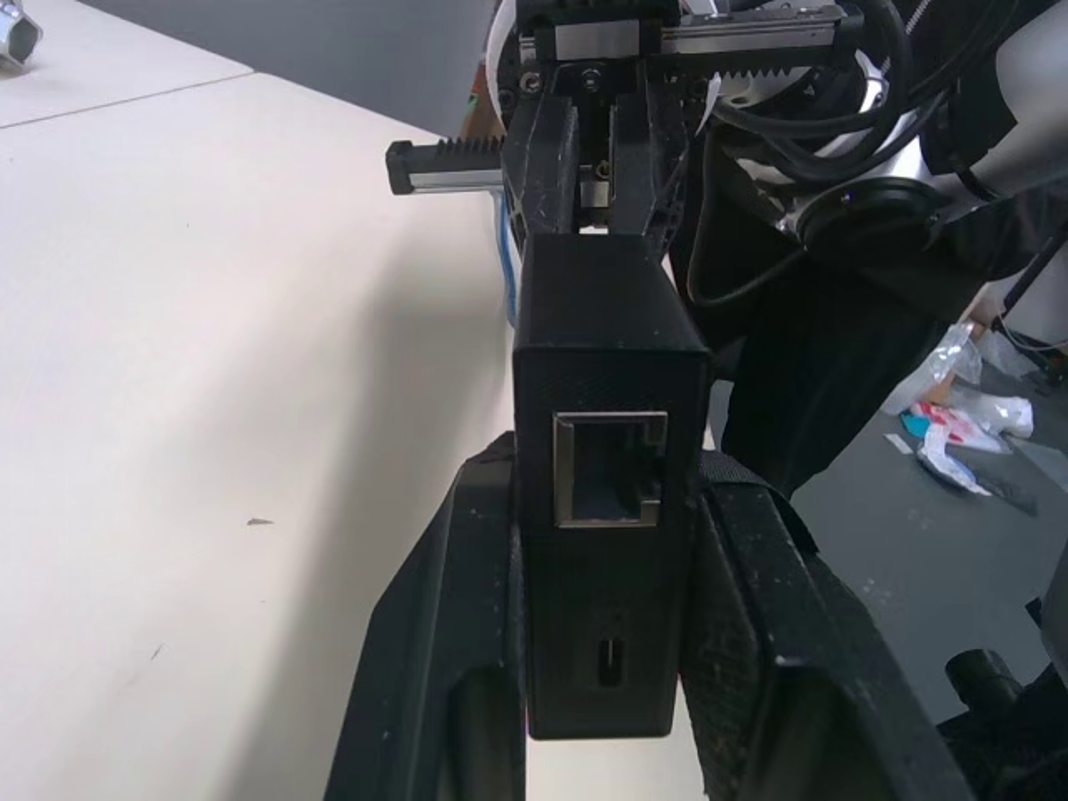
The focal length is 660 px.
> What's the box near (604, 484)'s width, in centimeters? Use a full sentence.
The true width of the box near (604, 484) is 1.9 centimeters.
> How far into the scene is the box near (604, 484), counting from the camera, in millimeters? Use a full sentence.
The range from the camera to the box near (604, 484) is 69 millimeters.
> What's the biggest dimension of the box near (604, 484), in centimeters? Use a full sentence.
Tip to tip, the box near (604, 484) measures about 6.7 centimeters.
